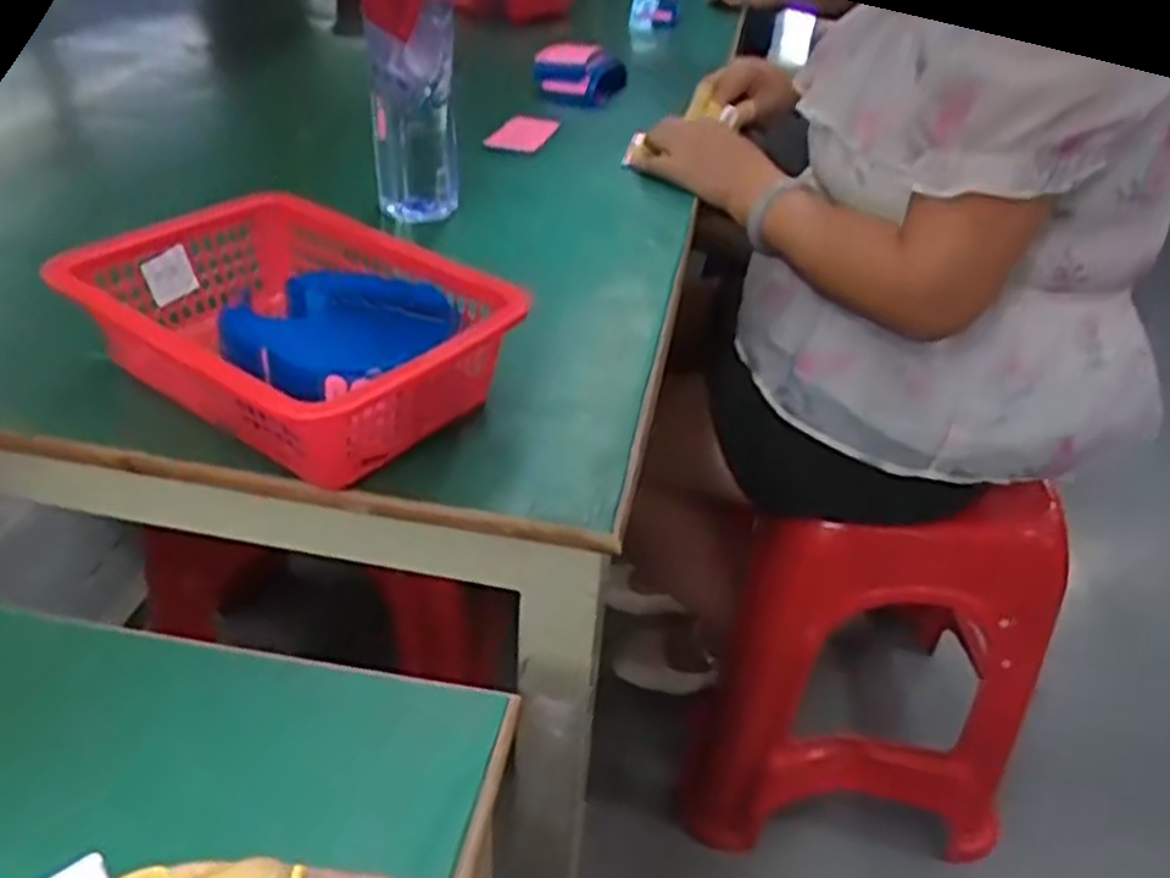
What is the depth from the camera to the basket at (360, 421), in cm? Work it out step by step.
Edge pixels: (60, 253), (462, 416)
Actual size parallel to the image plane ≈ 23.4 cm
Apparent size = √((462 − 60)² + (416 − 253)²) = 434 px
Focal length ≈ 900 px
Distance = focal length × actual size ÷ apparent size = 900 × 23.4 ÷ 434 = 48.5 cm
